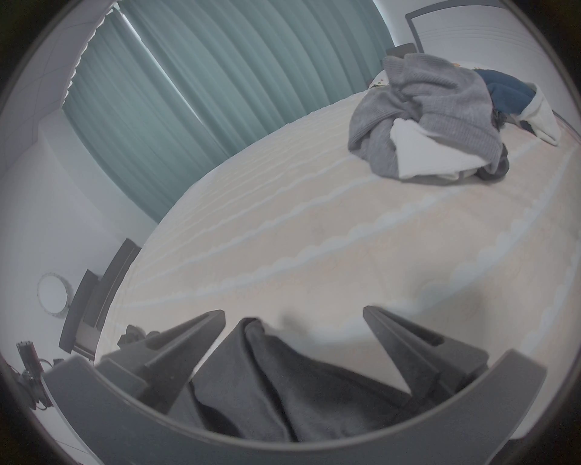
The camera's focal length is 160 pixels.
Kindly provide the distance between the surface at column 242, row 144 and the surface at column 304, row 328.

148.7 cm

For this image, determine the depth of the surface at column 347, row 266.

12.7 cm

How far is the surface at column 242, row 144 from where the picture was taken?

124.6 cm

Judge whether the surface at column 304, row 328 lies more than 5.5 cm away from the camera.

yes

Of the surface at column 376, row 174 and the surface at column 369, row 282, which one is farther from the camera?

the surface at column 376, row 174

Say the depth of the surface at column 154, row 314.

22.3 cm

How far does the surface at column 237, row 131 lie from the point of view of this shot?

116.1 cm

